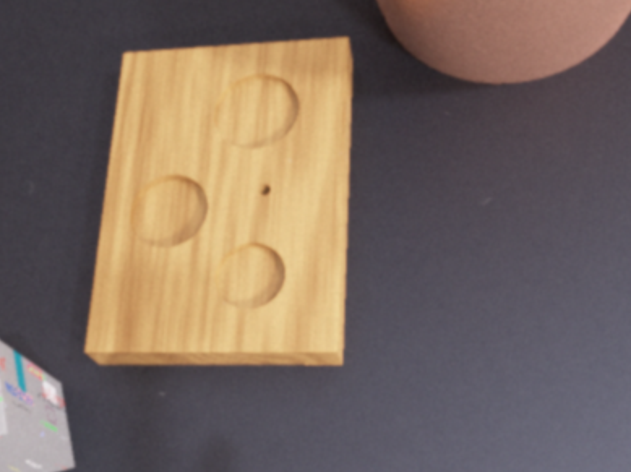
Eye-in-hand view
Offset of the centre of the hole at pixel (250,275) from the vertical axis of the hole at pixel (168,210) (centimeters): 4.7 centimeters
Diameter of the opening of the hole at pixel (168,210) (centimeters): 3.3 centimeters
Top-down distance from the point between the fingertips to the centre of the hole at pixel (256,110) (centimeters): 21.1 centimeters
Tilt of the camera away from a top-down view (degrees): 26°
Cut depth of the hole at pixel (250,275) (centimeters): 0.5 centimeters
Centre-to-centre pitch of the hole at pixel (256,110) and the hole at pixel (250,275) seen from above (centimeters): 7.5 centimeters
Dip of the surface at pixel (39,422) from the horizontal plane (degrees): 90°
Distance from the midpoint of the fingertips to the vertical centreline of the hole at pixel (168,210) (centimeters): 18.1 centimeters
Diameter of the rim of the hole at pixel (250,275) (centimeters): 2.8 centimeters
